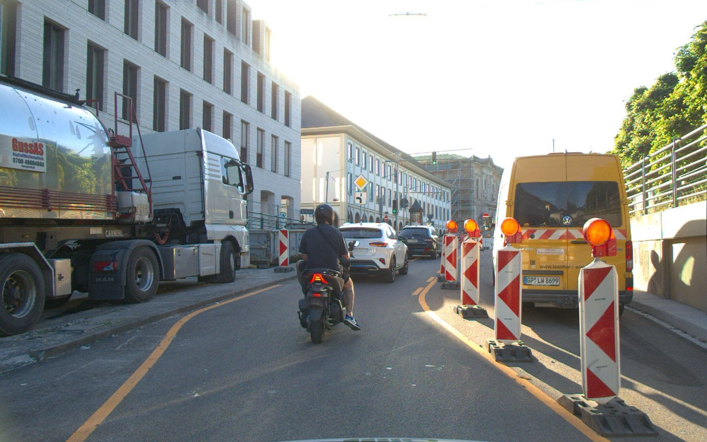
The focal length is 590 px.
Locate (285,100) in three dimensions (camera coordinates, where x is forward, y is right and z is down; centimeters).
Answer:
(4507, -563, -842)

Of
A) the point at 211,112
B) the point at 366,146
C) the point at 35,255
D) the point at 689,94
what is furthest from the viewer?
the point at 366,146

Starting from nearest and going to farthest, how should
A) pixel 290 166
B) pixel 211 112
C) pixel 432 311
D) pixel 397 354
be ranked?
pixel 397 354 < pixel 432 311 < pixel 211 112 < pixel 290 166

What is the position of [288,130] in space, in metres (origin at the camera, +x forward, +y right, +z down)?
(45.65, -5.45, -6.37)

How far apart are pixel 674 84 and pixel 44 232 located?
120ft

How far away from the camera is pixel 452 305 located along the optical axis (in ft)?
35.5

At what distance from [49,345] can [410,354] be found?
4190 mm

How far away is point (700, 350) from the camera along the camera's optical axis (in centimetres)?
705

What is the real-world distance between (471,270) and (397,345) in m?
3.05

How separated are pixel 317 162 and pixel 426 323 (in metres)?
52.1

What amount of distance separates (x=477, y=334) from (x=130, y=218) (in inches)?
258

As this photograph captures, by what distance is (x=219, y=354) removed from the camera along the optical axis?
6865mm

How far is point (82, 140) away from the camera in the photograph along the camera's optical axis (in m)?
9.44

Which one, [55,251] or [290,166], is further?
[290,166]

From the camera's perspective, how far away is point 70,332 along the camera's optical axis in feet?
25.0

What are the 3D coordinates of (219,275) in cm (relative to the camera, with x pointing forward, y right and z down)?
(1364, -320, 126)

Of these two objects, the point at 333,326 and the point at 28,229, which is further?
the point at 28,229

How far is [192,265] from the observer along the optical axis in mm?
12378

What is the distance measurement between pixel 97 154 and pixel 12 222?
5.45ft

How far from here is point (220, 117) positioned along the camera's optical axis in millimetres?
35281

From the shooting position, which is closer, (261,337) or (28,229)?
(261,337)

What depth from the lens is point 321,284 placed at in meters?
7.35

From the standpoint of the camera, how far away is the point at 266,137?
41.7 metres
